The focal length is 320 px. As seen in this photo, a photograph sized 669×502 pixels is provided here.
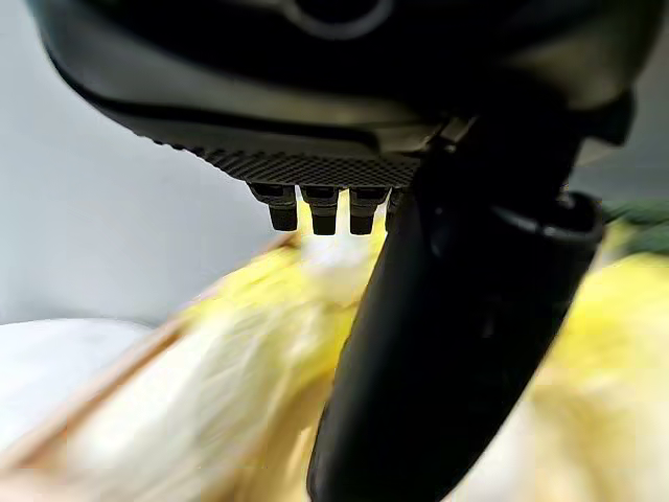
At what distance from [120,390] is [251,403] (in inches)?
2.68

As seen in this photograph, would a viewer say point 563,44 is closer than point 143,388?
Yes

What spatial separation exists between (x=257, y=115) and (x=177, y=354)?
0.578ft

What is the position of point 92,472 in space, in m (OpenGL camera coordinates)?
(-0.112, -0.090, -0.136)

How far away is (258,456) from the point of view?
0.154 meters

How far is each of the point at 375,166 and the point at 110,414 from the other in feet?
0.585

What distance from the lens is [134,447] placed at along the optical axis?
146 millimetres

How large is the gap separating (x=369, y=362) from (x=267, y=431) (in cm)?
13.0

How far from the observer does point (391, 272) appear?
0.057 meters

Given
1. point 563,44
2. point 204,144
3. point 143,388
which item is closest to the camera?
point 563,44

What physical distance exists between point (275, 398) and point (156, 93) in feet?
0.543

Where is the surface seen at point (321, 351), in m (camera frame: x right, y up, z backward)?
(-0.018, -0.056, -0.202)

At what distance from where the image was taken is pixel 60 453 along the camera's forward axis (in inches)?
5.48

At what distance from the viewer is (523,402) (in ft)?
0.579

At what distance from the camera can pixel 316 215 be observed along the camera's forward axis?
156mm

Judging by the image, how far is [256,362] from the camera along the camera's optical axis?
0.616 feet

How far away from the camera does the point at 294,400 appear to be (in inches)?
7.17

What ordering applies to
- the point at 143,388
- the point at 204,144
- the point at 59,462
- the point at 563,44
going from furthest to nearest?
the point at 143,388
the point at 59,462
the point at 204,144
the point at 563,44

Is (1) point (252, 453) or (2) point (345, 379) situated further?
(1) point (252, 453)

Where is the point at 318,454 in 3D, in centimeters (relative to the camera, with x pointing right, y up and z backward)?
(-0.8, -5.1, -8.5)

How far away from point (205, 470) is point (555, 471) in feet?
0.526

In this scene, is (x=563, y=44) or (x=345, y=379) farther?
(x=345, y=379)

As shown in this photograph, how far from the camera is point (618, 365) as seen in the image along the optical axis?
7.12 inches
